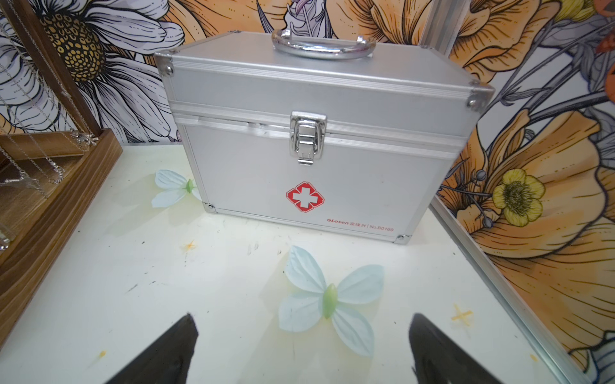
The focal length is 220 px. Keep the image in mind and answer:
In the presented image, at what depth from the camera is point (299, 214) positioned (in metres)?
0.251

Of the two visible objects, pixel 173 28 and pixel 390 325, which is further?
pixel 173 28

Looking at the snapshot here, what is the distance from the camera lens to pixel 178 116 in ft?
0.641

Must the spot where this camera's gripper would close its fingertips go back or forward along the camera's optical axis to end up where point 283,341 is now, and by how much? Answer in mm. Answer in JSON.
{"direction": "forward", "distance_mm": 87}

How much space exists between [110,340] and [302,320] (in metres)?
0.158

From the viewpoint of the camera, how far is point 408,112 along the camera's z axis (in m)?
0.162

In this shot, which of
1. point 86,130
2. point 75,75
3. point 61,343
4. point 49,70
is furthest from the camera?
point 75,75

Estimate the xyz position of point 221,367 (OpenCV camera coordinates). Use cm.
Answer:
(-6.2, 12.1, 16.7)

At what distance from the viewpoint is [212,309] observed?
0.645ft

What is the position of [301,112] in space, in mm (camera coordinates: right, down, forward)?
(-1, -67, 175)

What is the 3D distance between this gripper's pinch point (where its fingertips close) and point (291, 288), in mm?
123

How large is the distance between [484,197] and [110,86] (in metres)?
0.607

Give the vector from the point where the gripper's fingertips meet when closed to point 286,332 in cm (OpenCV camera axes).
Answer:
(-1.4, 5.6, 9.2)

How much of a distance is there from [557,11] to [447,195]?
232 millimetres

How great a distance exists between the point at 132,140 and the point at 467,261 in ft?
1.882

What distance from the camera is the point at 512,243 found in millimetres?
275

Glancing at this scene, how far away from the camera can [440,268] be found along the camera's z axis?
237 mm

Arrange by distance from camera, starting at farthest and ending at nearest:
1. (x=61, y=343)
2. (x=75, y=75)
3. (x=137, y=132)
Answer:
1. (x=137, y=132)
2. (x=75, y=75)
3. (x=61, y=343)

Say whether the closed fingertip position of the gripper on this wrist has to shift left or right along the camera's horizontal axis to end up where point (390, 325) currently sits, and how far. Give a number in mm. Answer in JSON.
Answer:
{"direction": "right", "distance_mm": 79}

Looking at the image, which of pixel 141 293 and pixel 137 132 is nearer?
pixel 141 293

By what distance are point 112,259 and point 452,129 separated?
1.104 ft

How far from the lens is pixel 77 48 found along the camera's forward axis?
319 millimetres

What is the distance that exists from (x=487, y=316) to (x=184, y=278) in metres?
0.296

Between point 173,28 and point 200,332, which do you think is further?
point 173,28

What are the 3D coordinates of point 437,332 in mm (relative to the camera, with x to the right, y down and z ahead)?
(49, 44, 77)

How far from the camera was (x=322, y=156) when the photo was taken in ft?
0.645

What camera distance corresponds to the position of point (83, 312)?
0.618 ft
